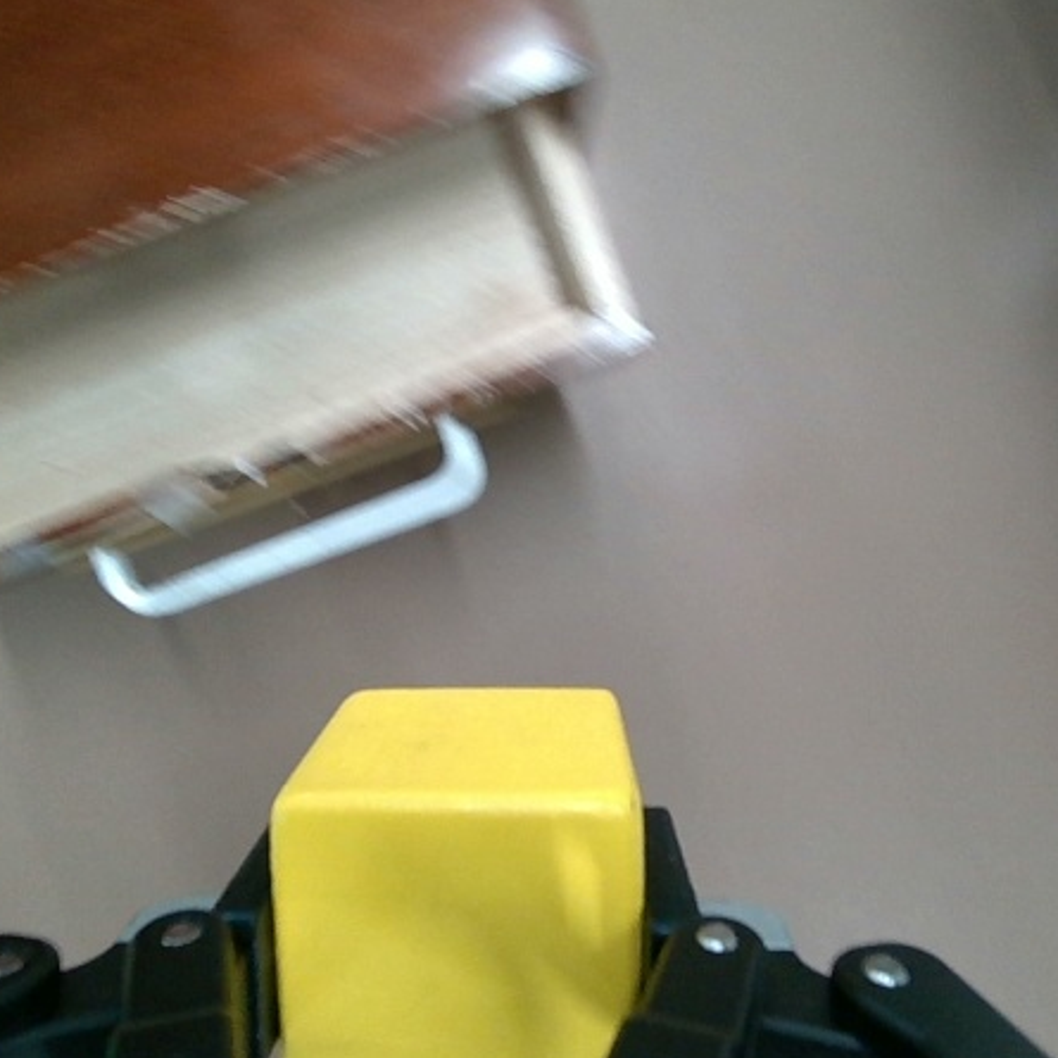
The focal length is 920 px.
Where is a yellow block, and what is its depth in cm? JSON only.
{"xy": [457, 826], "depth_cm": 12.2}
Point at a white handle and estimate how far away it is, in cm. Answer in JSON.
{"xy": [457, 481], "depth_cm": 40.5}
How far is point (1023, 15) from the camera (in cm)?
55.9
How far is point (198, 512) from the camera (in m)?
0.38
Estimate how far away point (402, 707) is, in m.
0.15
